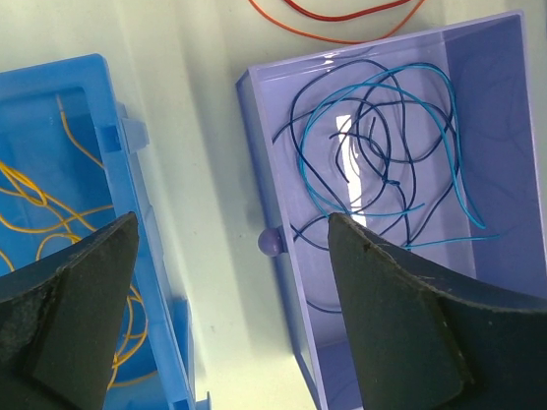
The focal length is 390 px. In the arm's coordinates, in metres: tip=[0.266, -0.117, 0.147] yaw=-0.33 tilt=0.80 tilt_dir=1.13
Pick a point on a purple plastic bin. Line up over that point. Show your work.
Purple plastic bin: at (480, 53)
Spot straight below the gripper: (212, 185)
Offset right in the image ≈ 0.182 m
Offset up in the image ≈ 0.090 m
Image right, in the arm's axes = (cos(yaw), sin(yaw)) = (cos(-0.33), sin(-0.33)) = (0.946, -0.324)
Image up, in the arm's axes = (-sin(yaw), cos(yaw)) = (0.324, 0.946)
Move = offset right × image right + offset up × image up = 0.182 × (0.946, -0.324) + 0.090 × (0.324, 0.946) = (0.201, 0.026) m
Target = tip + move = (0.266, -0.117) + (0.201, 0.026) = (0.467, -0.091) m
Length of the move = √(0.201² + 0.026²) = 0.203 m
Lined up to begin with (within 0.02 m)? 0.203 ≥ 0.02, so no
